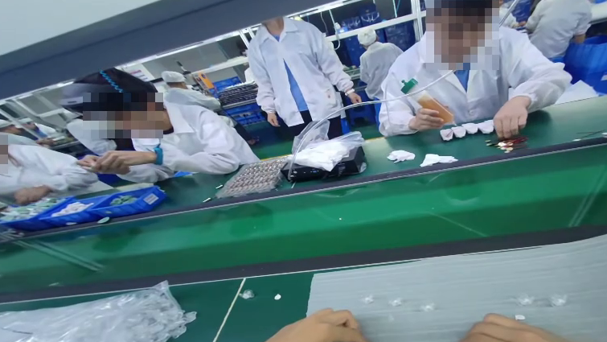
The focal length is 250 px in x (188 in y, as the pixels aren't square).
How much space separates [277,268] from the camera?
1.577ft

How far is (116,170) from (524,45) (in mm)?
1399

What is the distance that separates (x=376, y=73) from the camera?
276.8 centimetres

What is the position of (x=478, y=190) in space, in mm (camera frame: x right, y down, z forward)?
(759, 94, 968)

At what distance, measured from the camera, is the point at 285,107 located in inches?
72.85

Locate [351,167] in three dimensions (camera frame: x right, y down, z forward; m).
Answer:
(0.140, -0.016, 0.756)

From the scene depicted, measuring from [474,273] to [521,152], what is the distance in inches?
19.83

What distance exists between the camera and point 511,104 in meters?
0.643

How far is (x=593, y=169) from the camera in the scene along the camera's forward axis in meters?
0.548

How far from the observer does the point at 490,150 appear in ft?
2.068

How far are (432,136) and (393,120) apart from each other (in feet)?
0.539

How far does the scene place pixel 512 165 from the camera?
0.720 meters

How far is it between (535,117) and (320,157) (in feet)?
2.492

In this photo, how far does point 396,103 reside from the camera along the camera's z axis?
3.236ft

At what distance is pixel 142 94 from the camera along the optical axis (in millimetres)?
1176

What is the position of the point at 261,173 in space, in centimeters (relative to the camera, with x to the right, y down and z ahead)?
(-13.7, 1.8, 96.7)

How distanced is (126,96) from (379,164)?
2.865 ft

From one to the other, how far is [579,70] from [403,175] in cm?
279.5
